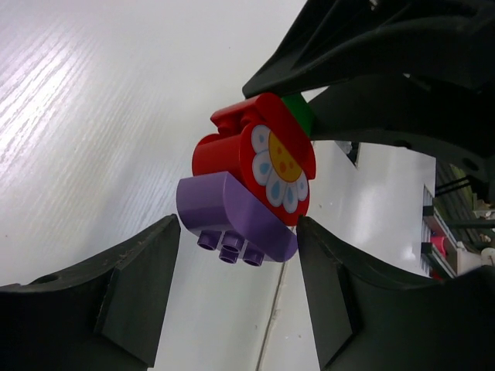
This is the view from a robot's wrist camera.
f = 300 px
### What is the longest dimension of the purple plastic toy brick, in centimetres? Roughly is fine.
About 5 centimetres

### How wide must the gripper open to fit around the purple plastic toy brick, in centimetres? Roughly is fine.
About 3 centimetres

